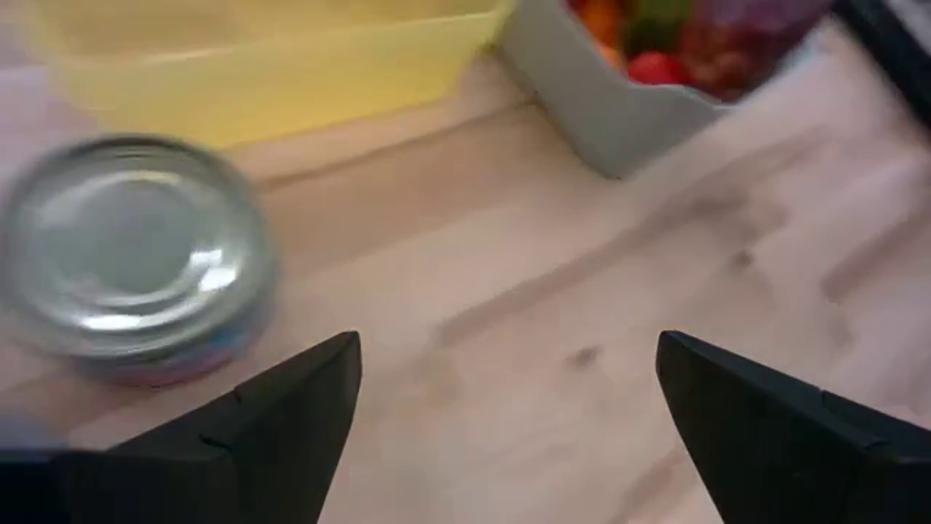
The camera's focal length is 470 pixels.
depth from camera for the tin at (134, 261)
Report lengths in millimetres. roughly 147 mm
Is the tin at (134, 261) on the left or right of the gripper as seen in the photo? left
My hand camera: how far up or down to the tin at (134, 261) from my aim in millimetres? up by 7 mm
